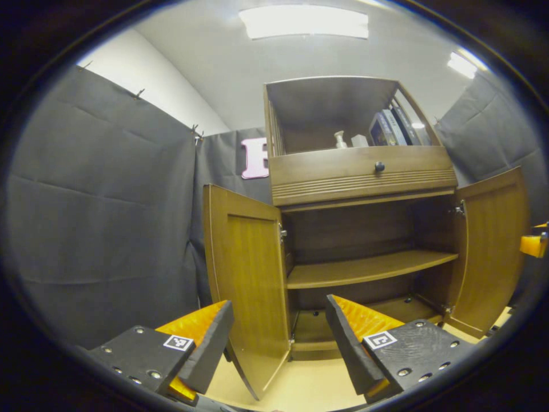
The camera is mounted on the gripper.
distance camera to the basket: Basket not found.
